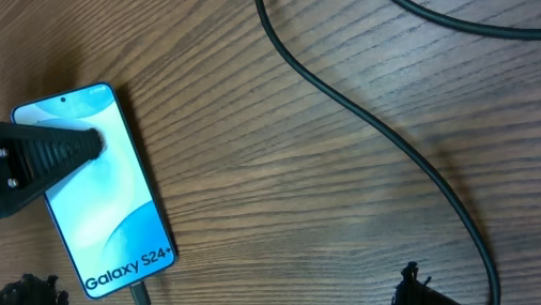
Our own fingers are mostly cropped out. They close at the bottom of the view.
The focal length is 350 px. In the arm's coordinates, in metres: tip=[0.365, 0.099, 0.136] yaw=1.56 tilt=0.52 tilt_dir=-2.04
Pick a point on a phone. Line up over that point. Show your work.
Phone: pixel (105, 209)
Where the gripper would land: (331, 182)
Offset right in the image: about -0.166 m
Offset up in the image: about -0.035 m
Image right, in the arm's axes = (cos(yaw), sin(yaw)) = (cos(1.56), sin(1.56)) = (0.011, 1.000)
Image up, in the arm's axes = (-sin(yaw), cos(yaw)) = (-1.000, 0.011)
Move = offset right * image right + offset up * image up = -0.166 * (0.011, 1.000) + (-0.035) * (-1.000, 0.011) = (0.033, -0.166) m
New position = tip + move = (0.365, 0.099) + (0.033, -0.166) = (0.398, -0.067) m
Distance to move = sqrt(0.033^2 + (-0.166)^2) = 0.169 m
Lined up before the move (within 0.02 m)? 0.169 >= 0.02, so no
